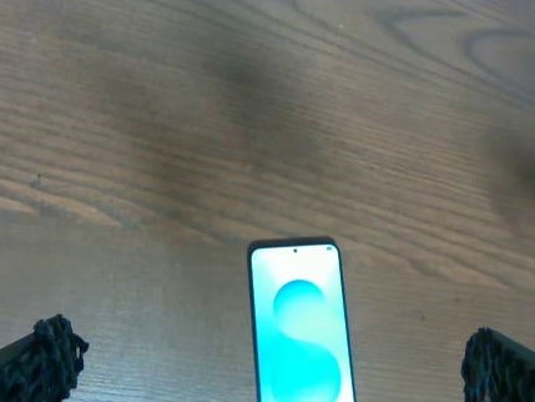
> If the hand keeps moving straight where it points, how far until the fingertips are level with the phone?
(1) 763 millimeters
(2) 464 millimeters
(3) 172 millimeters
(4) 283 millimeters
3
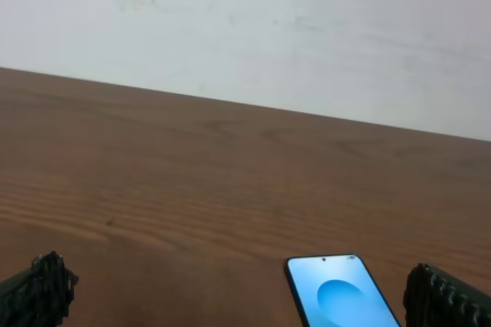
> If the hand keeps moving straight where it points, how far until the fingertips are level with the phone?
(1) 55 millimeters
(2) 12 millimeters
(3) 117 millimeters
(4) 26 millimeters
3
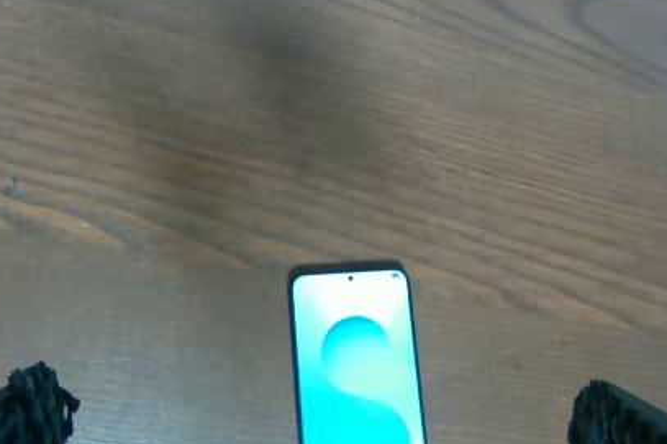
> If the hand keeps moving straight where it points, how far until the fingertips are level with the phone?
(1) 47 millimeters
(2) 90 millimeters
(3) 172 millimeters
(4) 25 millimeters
3
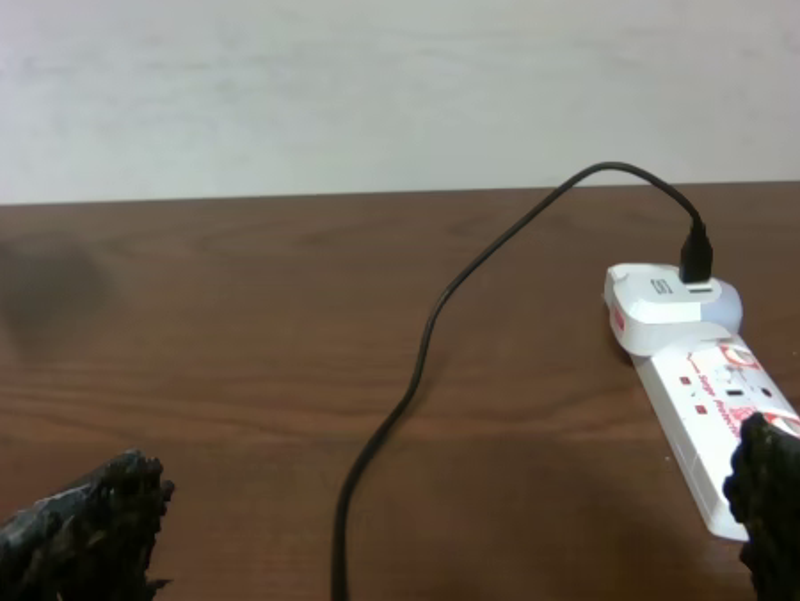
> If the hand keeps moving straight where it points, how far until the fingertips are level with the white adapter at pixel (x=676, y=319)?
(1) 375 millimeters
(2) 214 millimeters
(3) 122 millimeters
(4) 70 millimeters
2
